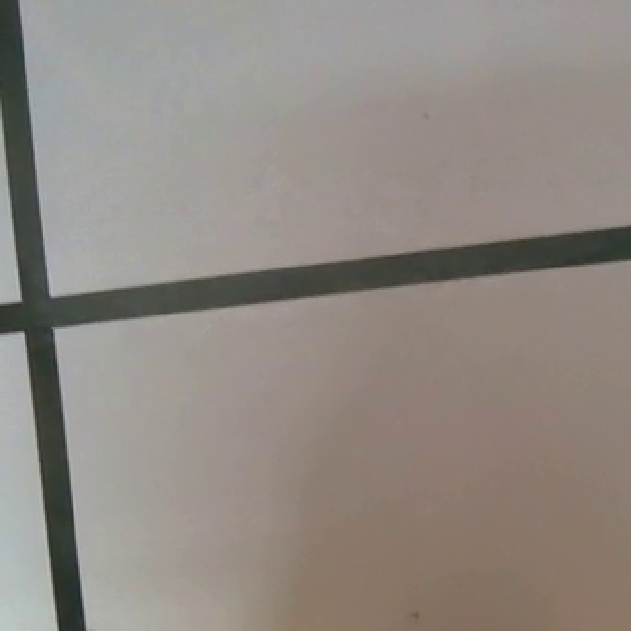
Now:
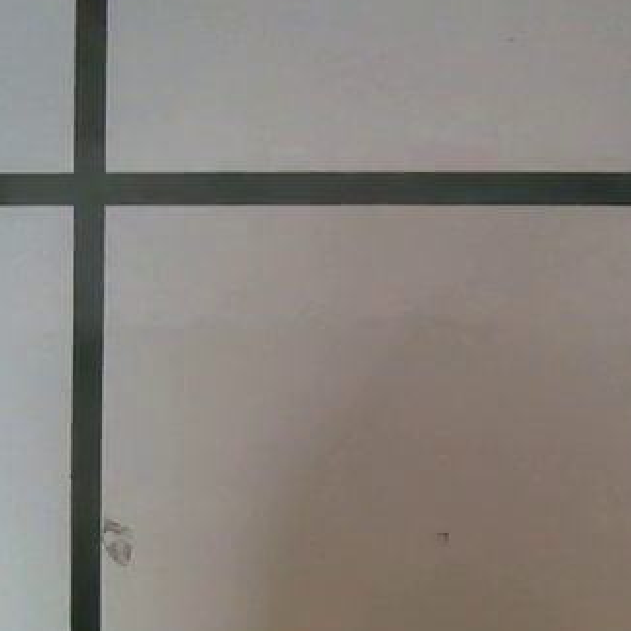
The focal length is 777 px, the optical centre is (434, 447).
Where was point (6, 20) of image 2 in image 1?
out of view
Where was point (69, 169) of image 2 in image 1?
[16, 298]
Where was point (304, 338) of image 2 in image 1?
[258, 435]
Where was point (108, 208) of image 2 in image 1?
[57, 330]
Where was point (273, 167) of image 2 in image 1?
[208, 271]
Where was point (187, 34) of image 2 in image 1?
[111, 151]
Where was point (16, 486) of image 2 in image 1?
[4, 608]
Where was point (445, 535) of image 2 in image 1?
[418, 614]
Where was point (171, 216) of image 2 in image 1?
[117, 331]
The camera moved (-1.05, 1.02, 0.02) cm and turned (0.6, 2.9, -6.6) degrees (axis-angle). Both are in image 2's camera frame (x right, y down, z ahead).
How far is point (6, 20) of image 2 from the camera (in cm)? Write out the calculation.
In image 1: out of view, so can't triangulate
Depth ≈ 9.6 cm
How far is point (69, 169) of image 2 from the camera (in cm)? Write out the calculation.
In image 1: (16, 298)
Lens distortion: small
With the camera's turn undone = (16, 298) rotated by (-0.6, -2.9, 6.6) degrees = (-15, 252)
Disparity in x = -15 − 69 = -84 px
Pixels from centre = -15 − 434 = -449 px
Depth = (focal length × move right − pixels from centre × move ahead) / disparity = (777 × (-1.05) − (-449) × 0.02) / (-84) = (-815.85 − (-8.98)) / (-84) = -806.87 / (-84) = 9.6 cm
